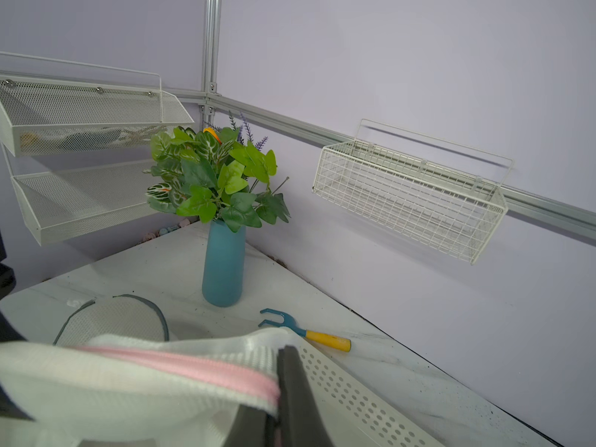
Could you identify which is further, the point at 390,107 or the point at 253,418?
the point at 390,107

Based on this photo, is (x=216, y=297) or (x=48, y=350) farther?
(x=216, y=297)

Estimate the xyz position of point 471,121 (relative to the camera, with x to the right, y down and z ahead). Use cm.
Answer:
(29.1, -16.1, 45.3)

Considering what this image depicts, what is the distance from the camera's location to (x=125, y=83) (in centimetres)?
54.5

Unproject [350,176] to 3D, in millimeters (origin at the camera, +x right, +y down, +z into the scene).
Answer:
(113, -99, 569)

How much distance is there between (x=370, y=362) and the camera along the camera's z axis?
57.4 centimetres

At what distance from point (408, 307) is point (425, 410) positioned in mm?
180

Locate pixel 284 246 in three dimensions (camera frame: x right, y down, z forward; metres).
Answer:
(-0.043, 0.063, 0.750)

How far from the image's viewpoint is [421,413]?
1.674ft

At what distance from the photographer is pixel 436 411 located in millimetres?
524

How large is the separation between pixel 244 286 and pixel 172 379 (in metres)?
0.61

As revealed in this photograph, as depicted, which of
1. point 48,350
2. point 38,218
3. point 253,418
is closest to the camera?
point 253,418

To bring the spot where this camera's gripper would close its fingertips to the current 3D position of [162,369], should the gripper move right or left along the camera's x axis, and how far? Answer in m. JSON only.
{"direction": "left", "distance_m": 0.034}

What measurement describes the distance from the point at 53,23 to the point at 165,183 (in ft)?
1.11

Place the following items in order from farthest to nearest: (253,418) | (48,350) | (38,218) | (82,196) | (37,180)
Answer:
(82,196), (37,180), (38,218), (48,350), (253,418)

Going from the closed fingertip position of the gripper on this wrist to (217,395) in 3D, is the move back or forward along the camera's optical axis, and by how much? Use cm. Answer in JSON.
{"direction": "back", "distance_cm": 2.6}

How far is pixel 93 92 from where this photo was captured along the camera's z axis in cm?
49.0

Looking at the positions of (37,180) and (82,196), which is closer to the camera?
(37,180)

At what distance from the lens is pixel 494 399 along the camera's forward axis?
0.57 m

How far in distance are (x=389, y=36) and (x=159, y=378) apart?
1.918ft

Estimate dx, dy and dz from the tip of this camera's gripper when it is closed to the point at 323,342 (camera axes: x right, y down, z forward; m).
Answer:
(0.061, 0.196, 0.471)

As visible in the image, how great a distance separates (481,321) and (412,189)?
0.919 ft

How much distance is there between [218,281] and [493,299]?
0.55 metres

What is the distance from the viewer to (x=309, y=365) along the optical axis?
0.48 metres

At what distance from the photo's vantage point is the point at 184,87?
0.68 m

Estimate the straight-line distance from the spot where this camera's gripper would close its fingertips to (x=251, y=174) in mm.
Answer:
325

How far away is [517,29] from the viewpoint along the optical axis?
0.40m
